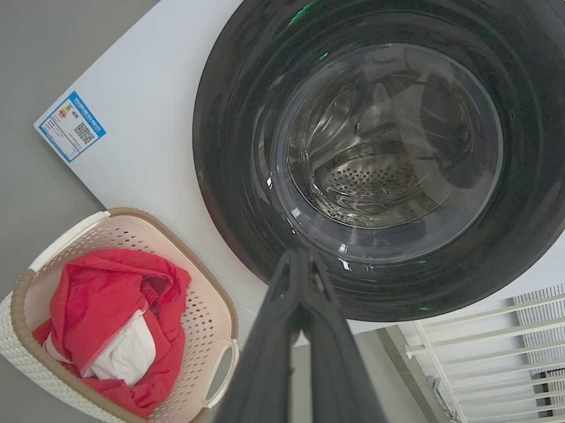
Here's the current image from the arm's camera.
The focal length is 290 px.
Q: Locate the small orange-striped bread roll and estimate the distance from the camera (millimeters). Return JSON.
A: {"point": null, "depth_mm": null}
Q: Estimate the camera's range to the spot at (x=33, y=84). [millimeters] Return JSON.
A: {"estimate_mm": 483}
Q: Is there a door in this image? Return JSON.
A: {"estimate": true}
